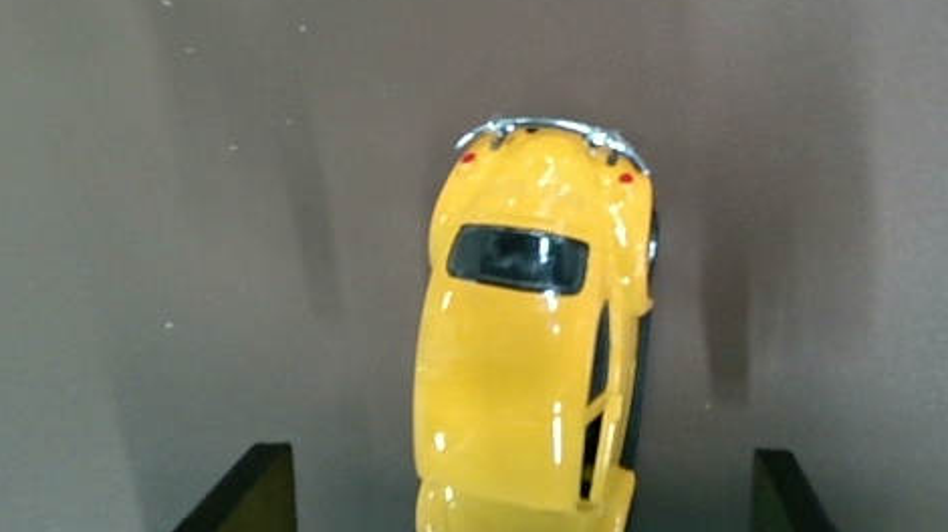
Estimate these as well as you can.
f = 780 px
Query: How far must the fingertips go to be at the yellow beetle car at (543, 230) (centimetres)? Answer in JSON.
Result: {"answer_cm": 6}
